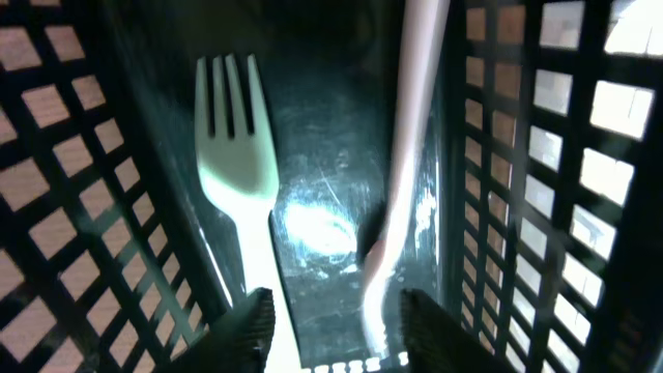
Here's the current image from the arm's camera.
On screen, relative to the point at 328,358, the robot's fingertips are higher.
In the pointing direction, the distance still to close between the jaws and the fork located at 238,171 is 3.2 centimeters.
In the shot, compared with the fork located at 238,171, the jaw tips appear lower.
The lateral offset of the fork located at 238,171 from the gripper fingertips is 3.1 centimeters to the left.
